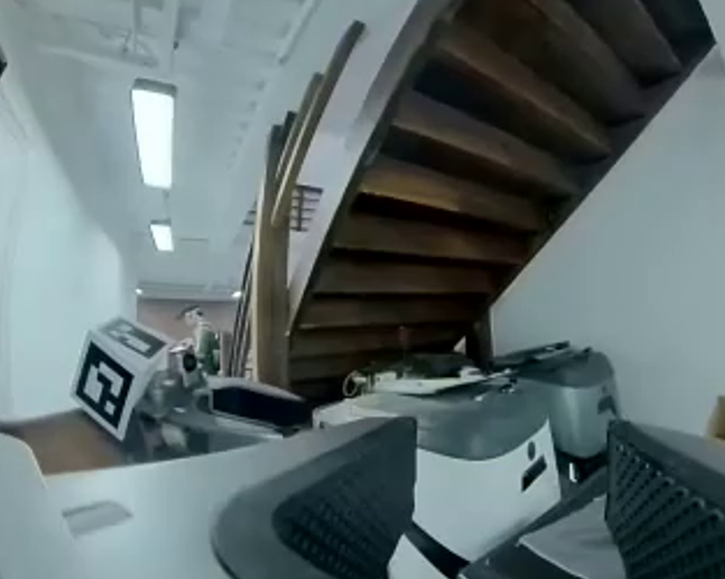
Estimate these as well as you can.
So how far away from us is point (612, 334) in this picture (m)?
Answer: approx. 1.402 m
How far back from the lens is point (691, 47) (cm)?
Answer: approx. 89.6 cm
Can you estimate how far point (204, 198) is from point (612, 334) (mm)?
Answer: approx. 3426 mm
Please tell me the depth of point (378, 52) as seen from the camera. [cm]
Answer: approx. 122.9 cm
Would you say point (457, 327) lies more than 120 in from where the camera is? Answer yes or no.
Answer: no
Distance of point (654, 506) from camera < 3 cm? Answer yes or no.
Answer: no
